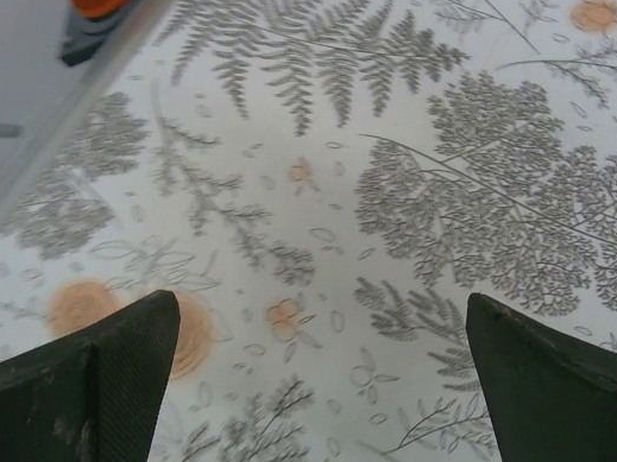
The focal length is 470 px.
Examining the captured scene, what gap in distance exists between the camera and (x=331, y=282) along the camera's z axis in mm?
202

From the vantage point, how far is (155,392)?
13.0 cm

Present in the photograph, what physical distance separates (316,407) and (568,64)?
195mm

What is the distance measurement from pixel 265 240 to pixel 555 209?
12.8cm

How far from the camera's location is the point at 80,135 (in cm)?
23.8

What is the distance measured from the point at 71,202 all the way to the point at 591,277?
0.238 metres

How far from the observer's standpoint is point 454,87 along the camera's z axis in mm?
222

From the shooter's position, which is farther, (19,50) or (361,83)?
(19,50)

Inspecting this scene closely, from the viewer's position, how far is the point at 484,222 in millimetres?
201

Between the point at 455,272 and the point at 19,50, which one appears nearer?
the point at 455,272

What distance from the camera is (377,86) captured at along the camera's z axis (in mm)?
226

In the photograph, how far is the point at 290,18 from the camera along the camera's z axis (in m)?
0.244

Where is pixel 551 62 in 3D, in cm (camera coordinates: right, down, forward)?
(11.5, -8.0, 22.0)

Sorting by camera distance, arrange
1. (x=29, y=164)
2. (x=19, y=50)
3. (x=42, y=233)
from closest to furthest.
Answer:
(x=42, y=233) → (x=29, y=164) → (x=19, y=50)

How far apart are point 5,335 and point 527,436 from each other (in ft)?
0.714

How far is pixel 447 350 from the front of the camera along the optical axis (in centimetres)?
18.8

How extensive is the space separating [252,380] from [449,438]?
8.2 cm

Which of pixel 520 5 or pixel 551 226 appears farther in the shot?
pixel 520 5

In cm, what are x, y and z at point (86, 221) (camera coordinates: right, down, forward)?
(-10.6, -0.4, 22.4)

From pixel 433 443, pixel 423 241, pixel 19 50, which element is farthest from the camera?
pixel 19 50

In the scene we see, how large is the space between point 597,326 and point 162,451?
18.5cm

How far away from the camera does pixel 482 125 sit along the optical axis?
0.214 meters

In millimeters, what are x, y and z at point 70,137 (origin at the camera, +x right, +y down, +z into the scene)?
(-121, -48, 239)
